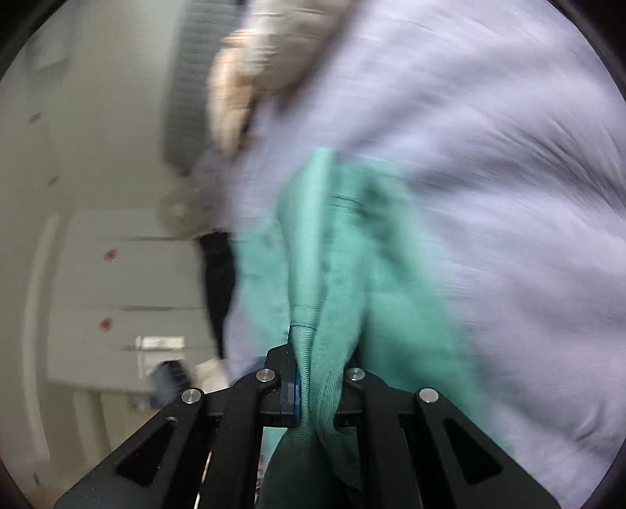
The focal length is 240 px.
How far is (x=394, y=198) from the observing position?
12.8cm

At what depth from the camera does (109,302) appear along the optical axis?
167.5 centimetres

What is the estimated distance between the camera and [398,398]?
73 millimetres

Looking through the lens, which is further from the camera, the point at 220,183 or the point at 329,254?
the point at 220,183

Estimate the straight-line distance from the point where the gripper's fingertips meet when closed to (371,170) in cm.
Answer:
10.9

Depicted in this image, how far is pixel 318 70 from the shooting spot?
24.1 centimetres

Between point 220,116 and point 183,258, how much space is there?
1.956m

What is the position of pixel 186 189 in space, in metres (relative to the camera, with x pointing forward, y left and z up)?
(2.078, 1.185, 0.777)

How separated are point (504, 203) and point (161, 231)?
2.721 m

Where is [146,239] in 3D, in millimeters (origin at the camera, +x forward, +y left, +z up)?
(2119, 1674, 308)

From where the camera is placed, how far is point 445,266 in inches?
4.15

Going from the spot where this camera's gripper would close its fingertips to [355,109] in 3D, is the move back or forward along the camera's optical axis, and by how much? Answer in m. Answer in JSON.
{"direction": "forward", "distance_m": 0.046}

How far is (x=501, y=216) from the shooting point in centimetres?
8.2

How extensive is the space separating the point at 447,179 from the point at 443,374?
0.100 metres

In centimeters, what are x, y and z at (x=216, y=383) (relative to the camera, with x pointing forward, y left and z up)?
(89.6, 38.3, -49.4)

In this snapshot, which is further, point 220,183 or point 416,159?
point 220,183

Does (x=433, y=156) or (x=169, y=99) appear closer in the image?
(x=433, y=156)

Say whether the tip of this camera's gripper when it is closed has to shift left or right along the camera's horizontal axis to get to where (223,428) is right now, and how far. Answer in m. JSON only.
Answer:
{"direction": "left", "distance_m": 0.025}

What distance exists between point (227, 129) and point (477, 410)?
0.800 m

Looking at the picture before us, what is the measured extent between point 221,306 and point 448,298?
0.744m

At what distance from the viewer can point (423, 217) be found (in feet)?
0.387

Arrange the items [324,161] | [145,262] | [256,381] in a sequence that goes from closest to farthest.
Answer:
[256,381], [324,161], [145,262]

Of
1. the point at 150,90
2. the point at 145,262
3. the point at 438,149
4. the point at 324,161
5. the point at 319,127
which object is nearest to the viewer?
the point at 438,149

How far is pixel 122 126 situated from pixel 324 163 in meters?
2.127

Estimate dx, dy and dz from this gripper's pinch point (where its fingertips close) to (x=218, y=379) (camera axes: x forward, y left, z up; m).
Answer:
(0.771, 0.377, -0.441)

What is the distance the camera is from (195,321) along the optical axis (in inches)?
80.74

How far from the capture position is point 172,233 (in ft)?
7.331
